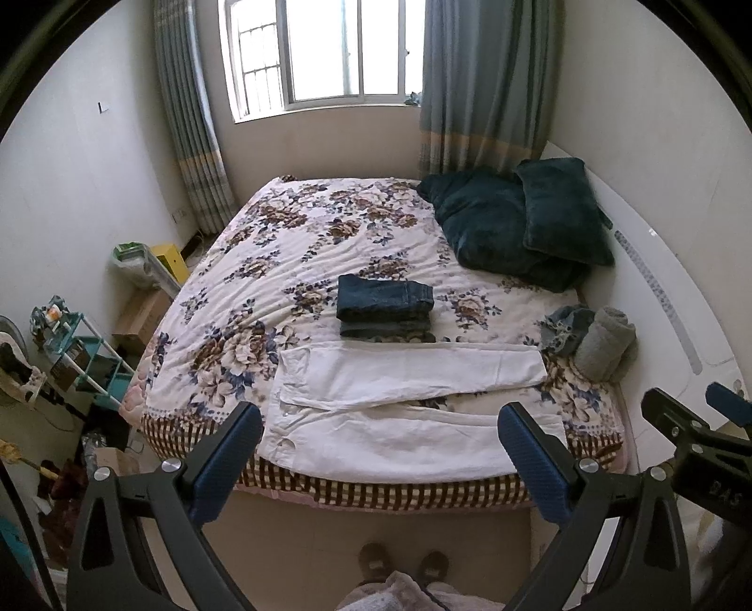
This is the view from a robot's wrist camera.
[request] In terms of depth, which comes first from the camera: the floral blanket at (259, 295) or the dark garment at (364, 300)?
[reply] dark garment
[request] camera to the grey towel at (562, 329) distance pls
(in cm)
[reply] 85.8
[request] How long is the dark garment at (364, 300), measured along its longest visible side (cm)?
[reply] 30.0
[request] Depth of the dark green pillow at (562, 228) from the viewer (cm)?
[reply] 90.5
